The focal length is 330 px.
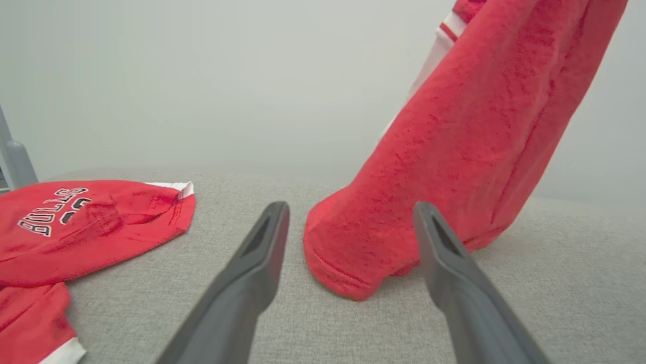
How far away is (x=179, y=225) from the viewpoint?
31.6cm

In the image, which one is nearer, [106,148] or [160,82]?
[160,82]

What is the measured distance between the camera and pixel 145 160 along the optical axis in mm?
781

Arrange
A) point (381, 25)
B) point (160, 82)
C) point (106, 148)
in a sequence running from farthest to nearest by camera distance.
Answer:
point (106, 148) > point (160, 82) > point (381, 25)

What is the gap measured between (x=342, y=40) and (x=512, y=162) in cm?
48.1

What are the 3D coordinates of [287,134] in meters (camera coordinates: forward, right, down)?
(0.717, -0.075, -0.103)

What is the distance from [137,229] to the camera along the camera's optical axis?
0.300 metres

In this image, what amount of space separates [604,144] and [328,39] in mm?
640

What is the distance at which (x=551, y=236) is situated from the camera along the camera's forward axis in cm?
32.7

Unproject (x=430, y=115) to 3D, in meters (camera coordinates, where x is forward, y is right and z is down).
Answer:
(0.189, 0.065, -0.040)

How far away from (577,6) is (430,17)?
0.463 m

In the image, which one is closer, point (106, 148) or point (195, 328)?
point (195, 328)

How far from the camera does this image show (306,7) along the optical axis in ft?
1.976

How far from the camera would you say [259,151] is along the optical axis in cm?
74.4

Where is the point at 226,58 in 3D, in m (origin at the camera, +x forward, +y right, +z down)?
(0.659, -0.186, -0.240)

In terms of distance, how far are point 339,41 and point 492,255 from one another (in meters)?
0.488

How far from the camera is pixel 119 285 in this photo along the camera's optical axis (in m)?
0.254

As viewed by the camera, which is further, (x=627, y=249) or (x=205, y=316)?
(x=627, y=249)

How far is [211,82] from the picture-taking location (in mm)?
685

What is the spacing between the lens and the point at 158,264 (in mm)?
274

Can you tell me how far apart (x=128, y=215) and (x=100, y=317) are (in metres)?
0.109

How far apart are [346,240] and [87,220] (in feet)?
0.695

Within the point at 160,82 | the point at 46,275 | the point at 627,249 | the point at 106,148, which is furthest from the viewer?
the point at 106,148
